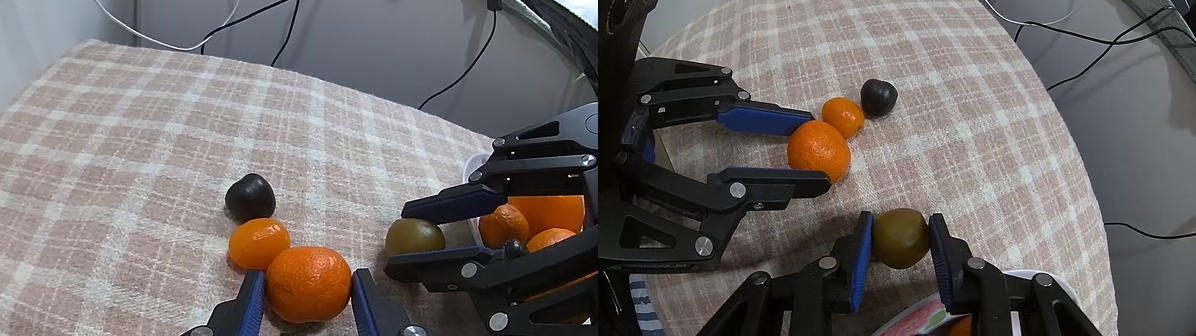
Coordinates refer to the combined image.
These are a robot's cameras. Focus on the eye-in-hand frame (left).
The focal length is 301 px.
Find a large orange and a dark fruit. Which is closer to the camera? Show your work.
Large orange: pixel (308, 282), depth ≈ 11.0 cm
Dark fruit: pixel (250, 197), depth ≈ 14.5 cm
Depths: 11.0 < 14.5
Closer to the camera: large orange
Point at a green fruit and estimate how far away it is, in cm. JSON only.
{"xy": [413, 235], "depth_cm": 14.6}
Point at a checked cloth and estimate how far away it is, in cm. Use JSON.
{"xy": [117, 168], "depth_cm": 14.7}
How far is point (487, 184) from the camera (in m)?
0.14
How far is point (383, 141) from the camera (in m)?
0.24
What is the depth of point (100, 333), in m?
0.09
